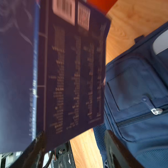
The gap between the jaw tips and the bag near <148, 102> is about 0.187 metres.
